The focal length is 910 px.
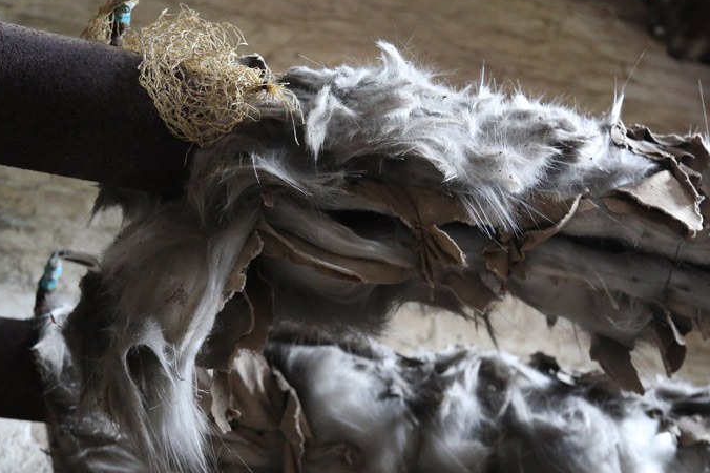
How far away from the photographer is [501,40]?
307 cm

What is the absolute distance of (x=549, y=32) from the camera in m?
3.18

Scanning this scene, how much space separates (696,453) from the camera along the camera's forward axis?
155cm

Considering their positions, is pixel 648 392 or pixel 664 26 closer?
pixel 648 392

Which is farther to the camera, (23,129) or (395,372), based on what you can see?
(395,372)

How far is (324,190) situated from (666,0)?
8.94ft

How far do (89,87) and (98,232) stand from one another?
3.83ft

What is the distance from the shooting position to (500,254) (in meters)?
1.06

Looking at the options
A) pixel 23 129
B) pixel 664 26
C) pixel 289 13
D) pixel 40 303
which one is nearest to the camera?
pixel 23 129

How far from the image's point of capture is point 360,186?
1.02 meters

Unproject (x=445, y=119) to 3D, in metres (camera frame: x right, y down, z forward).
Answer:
(0.10, -0.13, 1.03)

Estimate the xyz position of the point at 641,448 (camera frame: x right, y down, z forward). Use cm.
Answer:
(47, 35, 152)

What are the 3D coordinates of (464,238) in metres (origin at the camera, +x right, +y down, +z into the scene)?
(0.13, 0.00, 1.08)

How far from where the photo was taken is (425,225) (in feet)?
3.32

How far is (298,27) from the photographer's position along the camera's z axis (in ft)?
9.07

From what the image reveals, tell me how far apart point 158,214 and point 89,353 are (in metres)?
0.19

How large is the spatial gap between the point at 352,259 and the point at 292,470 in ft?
1.55

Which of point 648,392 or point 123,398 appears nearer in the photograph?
point 123,398

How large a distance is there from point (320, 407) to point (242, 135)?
1.75 feet

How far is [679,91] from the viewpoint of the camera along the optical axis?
3.20 metres

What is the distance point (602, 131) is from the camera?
1.10 m

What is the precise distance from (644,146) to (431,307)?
1.14 ft

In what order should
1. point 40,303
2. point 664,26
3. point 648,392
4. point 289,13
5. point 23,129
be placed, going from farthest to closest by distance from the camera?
point 664,26, point 289,13, point 648,392, point 40,303, point 23,129
